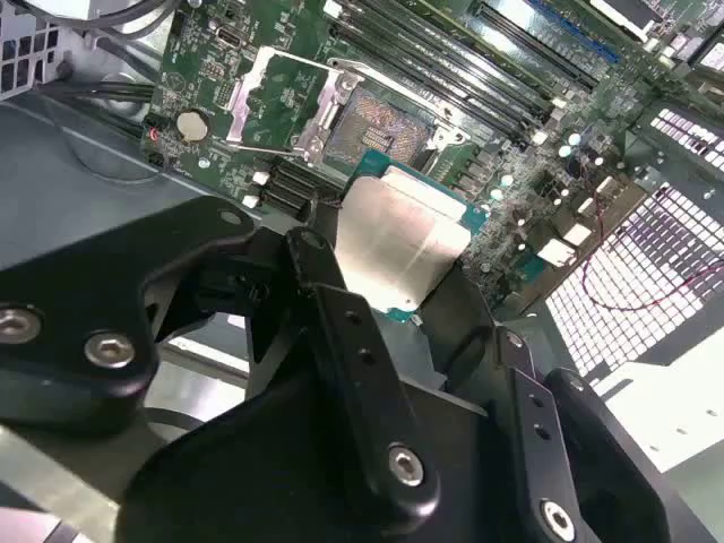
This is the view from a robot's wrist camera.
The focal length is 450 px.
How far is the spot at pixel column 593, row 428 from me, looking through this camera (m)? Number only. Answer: 0.098
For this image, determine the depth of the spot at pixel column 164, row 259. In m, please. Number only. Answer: 0.080
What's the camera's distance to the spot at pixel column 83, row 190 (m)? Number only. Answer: 0.264
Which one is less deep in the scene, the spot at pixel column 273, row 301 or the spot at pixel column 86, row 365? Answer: spot at pixel column 86, row 365
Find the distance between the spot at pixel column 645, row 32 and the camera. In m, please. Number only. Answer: 0.203
